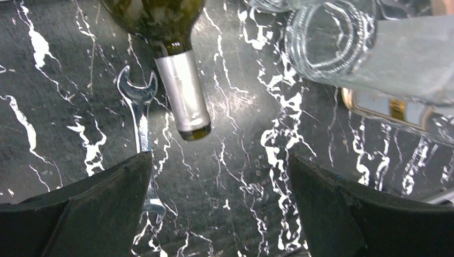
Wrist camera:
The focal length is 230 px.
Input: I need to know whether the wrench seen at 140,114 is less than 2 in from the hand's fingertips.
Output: No.
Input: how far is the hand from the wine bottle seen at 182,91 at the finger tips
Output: Around 2.3 in.
